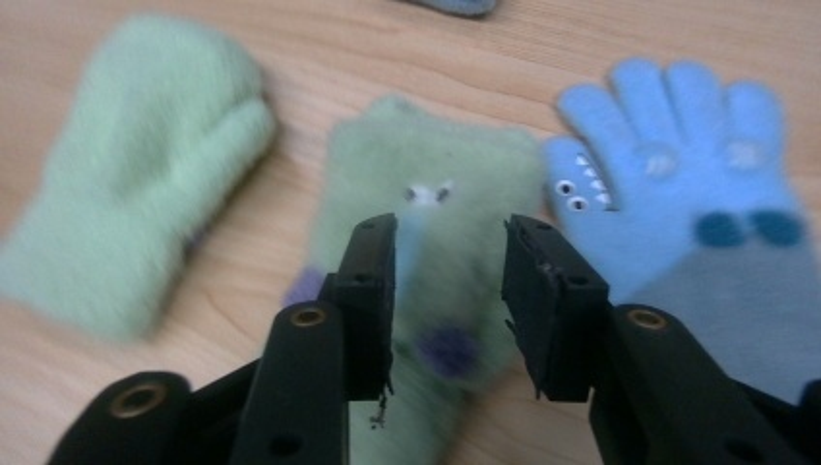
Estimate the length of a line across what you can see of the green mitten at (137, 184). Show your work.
Physical span ~ 10.6 cm
Edges: (68, 323), (214, 32)
Span in the image = sqrt((214 - 68)**2 + (323 - 32)**2) = 326 px
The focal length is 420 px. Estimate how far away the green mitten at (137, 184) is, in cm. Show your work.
Distance = focal length * physical span / span in the image = 420 * 10.6 / 326 = 13.7 cm
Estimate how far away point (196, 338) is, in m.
0.137
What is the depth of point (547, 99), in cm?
16.2
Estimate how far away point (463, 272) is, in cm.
11.6
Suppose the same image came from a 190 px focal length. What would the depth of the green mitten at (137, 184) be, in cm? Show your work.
Distance = focal length * physical span / span in the image = 190 * 10.6 / 326 = 6.2 cm
